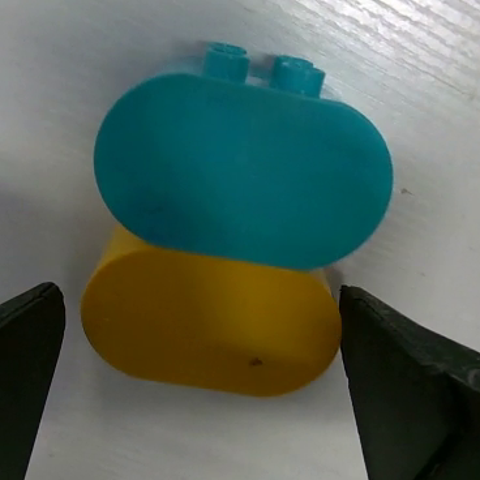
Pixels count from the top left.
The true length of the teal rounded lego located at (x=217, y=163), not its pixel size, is 0.060 meters.
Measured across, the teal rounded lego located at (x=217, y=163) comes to 0.037 meters.
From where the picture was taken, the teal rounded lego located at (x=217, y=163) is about 0.104 meters away.
